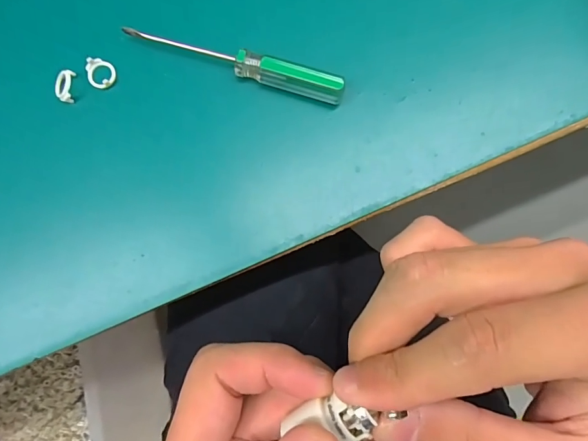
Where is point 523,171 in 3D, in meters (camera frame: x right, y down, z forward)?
(0.608, -0.129, 1.028)

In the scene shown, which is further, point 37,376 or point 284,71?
point 37,376

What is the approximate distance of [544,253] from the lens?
0.396ft

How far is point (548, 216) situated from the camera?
1028 mm

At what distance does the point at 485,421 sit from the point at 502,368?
2.9 centimetres

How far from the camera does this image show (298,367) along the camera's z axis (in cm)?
12.8

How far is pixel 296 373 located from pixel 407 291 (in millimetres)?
45

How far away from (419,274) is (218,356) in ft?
0.232

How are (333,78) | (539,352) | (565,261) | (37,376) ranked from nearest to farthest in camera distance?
(539,352) < (565,261) < (333,78) < (37,376)

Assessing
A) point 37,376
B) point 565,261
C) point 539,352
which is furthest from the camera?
point 37,376

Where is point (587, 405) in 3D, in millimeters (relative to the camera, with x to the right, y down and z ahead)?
(84, 53, 112)

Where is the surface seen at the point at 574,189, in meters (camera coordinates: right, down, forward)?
(0.714, -0.079, 0.988)

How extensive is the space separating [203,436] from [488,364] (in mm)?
87

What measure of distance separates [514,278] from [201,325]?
9.68 inches

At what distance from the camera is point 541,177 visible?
39.69 inches

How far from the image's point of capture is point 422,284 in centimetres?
11.6

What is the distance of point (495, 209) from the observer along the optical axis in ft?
3.541

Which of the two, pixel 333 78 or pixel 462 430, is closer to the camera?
pixel 462 430

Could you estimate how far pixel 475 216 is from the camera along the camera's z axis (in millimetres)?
1100

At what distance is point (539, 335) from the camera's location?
0.098 m

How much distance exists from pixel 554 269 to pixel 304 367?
0.273 feet

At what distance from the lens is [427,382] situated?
0.106 m
